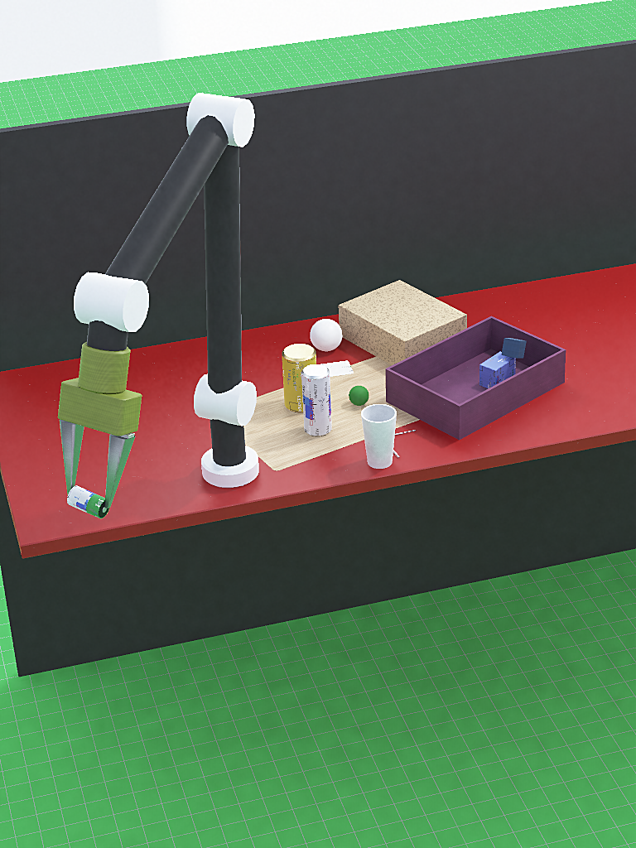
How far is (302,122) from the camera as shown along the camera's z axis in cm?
370.1

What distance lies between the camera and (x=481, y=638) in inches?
168.38

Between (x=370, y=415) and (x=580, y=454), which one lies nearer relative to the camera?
(x=370, y=415)

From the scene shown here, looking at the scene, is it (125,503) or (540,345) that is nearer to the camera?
(125,503)

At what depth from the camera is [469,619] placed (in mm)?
4341

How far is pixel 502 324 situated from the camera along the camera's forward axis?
3.58 meters

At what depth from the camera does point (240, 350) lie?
314.9 centimetres

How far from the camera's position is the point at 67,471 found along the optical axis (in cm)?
280.8

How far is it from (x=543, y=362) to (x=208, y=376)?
69.3 centimetres

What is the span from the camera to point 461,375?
11.655ft

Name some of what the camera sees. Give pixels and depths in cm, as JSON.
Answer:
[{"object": "ball", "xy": [325, 334], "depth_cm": 362.0}, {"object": "can", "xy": [316, 400], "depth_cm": 333.5}]

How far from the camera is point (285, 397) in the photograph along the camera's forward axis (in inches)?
136.17

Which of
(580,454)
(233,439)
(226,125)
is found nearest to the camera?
(226,125)

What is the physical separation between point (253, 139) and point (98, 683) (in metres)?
1.36

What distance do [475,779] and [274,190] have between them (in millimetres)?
1347

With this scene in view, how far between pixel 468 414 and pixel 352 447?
0.23 meters

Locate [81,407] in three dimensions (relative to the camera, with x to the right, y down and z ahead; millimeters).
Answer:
(-367, -25, 2749)

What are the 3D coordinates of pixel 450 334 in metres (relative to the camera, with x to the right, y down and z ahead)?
(0.269, -0.183, 3.612)
